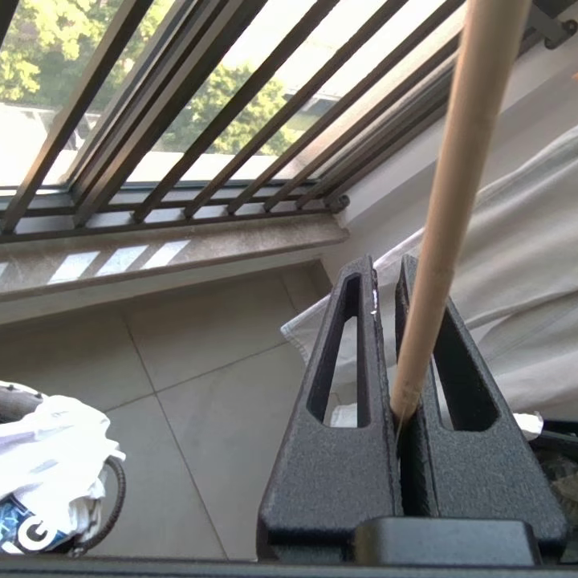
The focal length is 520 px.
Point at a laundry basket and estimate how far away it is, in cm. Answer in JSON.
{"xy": [15, 400], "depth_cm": 83.4}
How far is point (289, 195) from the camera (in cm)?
152.1
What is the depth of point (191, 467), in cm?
138.5
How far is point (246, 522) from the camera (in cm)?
142.9
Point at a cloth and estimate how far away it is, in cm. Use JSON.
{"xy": [30, 460], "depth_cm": 78.8}
